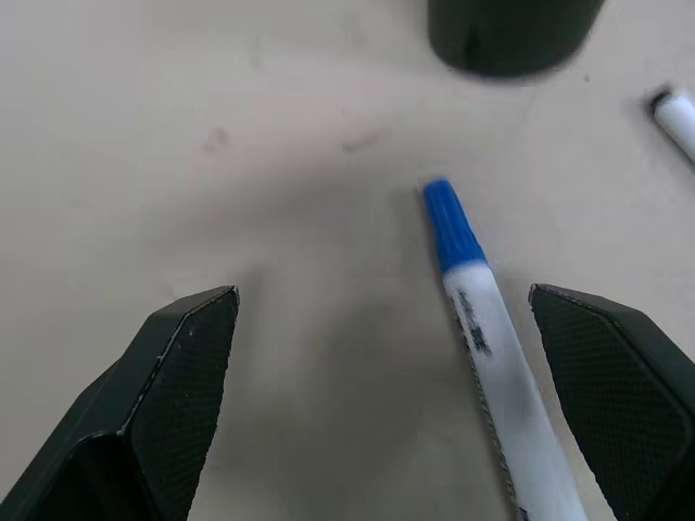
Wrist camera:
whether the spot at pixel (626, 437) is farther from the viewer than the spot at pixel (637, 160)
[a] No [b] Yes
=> a
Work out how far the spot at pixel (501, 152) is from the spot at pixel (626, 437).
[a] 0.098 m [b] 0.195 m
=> a
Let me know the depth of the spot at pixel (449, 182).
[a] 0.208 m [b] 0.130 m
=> b
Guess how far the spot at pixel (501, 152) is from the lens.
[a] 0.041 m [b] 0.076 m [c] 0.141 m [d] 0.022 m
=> c
